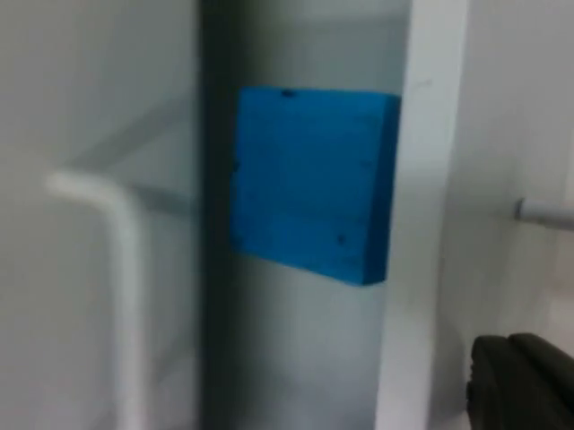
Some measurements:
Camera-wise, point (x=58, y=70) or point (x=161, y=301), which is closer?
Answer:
point (x=58, y=70)
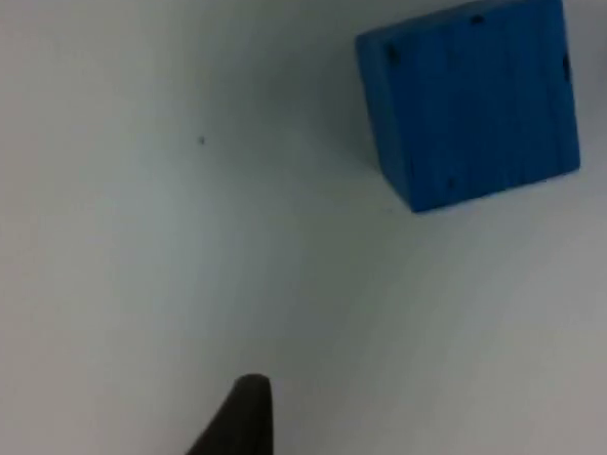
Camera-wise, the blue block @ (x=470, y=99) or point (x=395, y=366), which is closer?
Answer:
blue block @ (x=470, y=99)
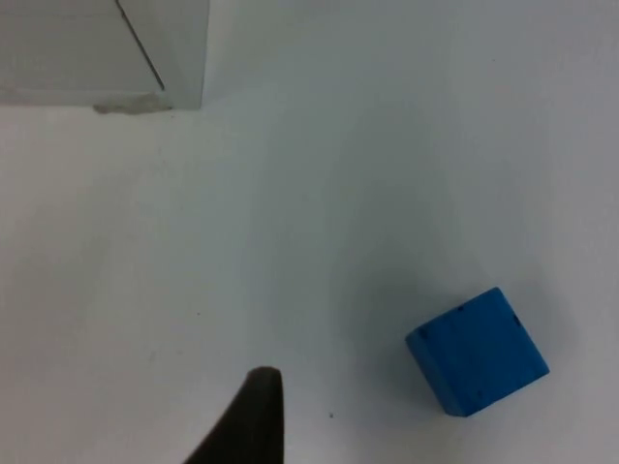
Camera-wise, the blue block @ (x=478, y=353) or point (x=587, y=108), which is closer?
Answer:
blue block @ (x=478, y=353)
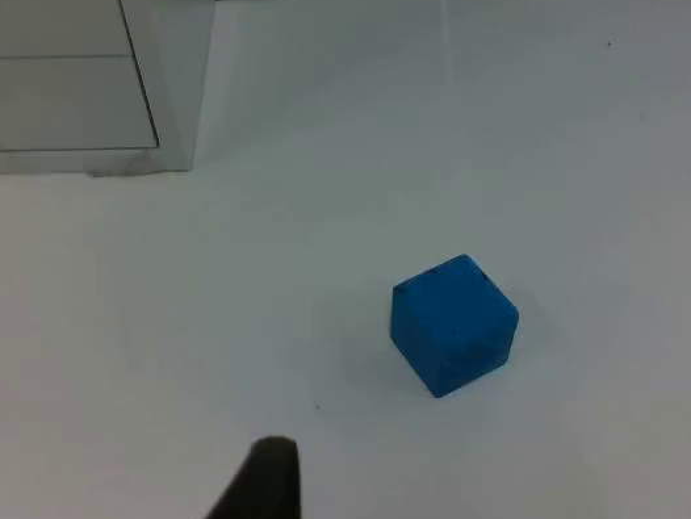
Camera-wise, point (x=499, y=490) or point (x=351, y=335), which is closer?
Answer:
point (x=499, y=490)
